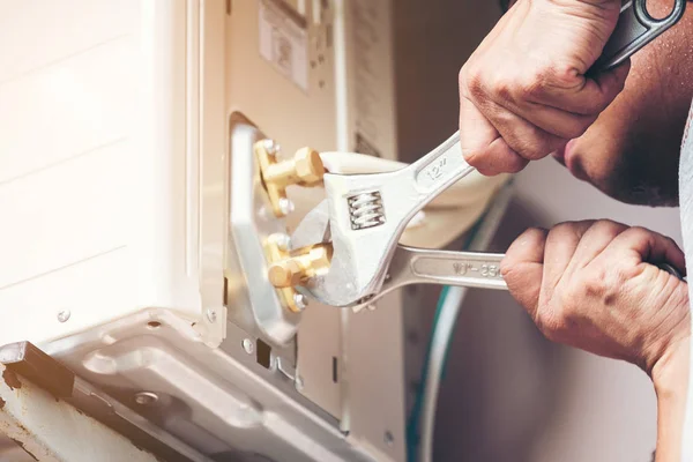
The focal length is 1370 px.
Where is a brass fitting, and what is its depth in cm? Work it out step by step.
Pixel: (293, 268)
Edge pixels: (285, 306), (298, 250)
Span in pixels = √((298 - 285)² + (306 - 250)²) = 57 px
True span ≈ 3.6 cm
Distance = focal length × true span / span in pixels = 1370 × 3.6 / 57 = 86.5 cm
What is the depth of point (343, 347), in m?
0.951
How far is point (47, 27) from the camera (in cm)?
87.6
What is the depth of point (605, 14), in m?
0.680
